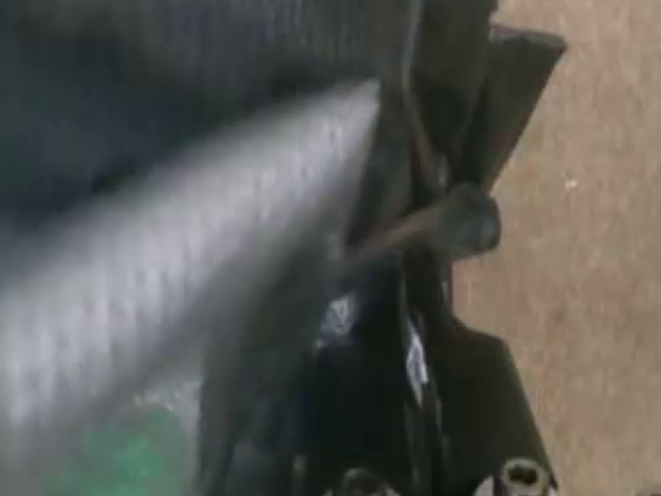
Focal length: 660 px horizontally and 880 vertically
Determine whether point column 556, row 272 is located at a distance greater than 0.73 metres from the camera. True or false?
false
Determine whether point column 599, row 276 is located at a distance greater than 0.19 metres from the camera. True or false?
true
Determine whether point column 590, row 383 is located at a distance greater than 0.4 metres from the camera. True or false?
false
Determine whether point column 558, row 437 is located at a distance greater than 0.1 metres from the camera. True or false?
true
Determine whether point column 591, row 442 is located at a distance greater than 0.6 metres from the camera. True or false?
false
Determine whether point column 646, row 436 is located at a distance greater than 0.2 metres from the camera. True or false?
true
